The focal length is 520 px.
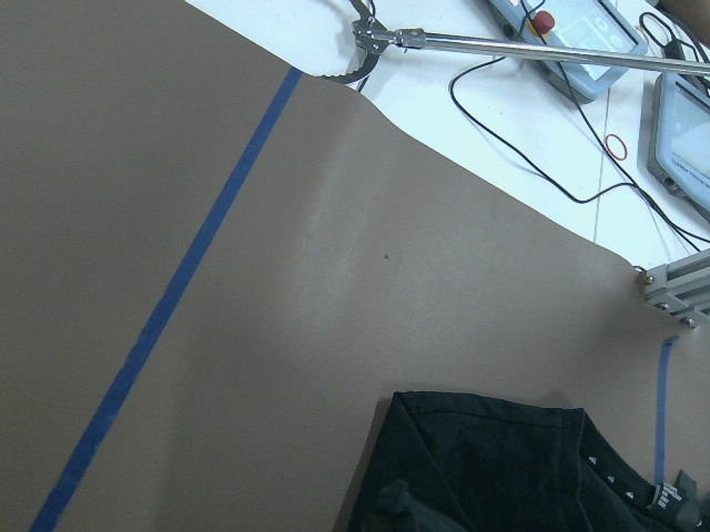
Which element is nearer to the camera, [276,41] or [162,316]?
[162,316]

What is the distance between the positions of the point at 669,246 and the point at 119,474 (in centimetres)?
71.4

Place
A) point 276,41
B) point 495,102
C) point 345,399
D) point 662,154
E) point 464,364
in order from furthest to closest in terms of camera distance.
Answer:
point 662,154 → point 495,102 → point 276,41 → point 464,364 → point 345,399

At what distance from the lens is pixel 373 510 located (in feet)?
1.00

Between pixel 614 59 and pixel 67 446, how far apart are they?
2.470 feet

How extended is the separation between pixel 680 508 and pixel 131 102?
51.0cm

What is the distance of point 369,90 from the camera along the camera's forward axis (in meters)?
0.58

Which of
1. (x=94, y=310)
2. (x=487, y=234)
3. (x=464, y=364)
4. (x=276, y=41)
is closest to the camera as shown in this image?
(x=94, y=310)

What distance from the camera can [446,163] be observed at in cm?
44.1

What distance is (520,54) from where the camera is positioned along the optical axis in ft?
2.12

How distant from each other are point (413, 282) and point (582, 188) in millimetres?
398

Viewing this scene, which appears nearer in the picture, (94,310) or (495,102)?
(94,310)

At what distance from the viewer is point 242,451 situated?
0.29 m

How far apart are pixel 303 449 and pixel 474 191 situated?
25.7 cm

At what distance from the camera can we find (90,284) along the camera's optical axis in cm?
29.4

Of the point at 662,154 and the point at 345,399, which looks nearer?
the point at 345,399

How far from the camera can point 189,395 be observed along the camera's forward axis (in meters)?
0.29

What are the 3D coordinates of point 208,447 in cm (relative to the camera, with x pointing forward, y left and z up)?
(28.8, 8.2, -10.0)

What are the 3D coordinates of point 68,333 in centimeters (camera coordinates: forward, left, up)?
(28.0, 15.6, -3.5)

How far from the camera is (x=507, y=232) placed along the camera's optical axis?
440mm

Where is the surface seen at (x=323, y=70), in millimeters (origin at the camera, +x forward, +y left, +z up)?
(560, 35, 216)

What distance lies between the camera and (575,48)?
727mm

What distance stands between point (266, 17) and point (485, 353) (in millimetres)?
421
